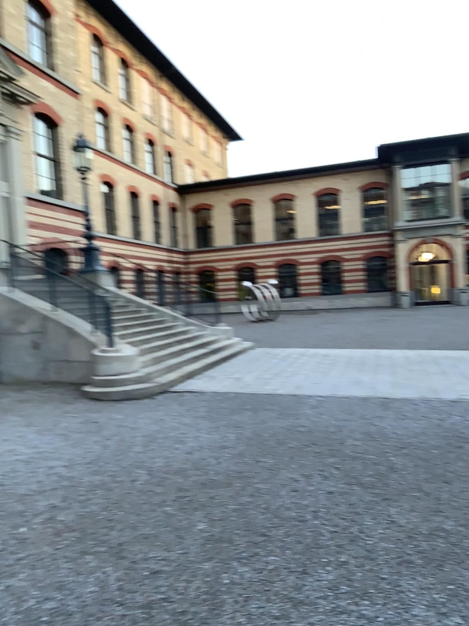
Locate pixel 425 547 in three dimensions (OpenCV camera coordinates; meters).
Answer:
(1.16, 1.46, 3.15)

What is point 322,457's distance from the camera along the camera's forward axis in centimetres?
488

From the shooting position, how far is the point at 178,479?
14.5 feet

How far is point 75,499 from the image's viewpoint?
4066mm

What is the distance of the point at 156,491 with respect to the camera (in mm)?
4164

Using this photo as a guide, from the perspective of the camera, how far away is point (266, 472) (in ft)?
14.9

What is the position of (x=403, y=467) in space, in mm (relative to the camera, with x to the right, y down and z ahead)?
(1477, 1400, 4543)

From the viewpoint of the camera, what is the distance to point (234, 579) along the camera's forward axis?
9.44 feet

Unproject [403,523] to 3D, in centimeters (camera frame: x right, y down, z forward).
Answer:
(113, 145, 348)

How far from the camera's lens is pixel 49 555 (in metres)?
3.18

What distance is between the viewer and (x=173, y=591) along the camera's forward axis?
279 centimetres

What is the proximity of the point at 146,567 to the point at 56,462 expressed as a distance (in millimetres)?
2243

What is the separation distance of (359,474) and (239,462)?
1086 mm

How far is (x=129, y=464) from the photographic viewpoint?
4828 millimetres
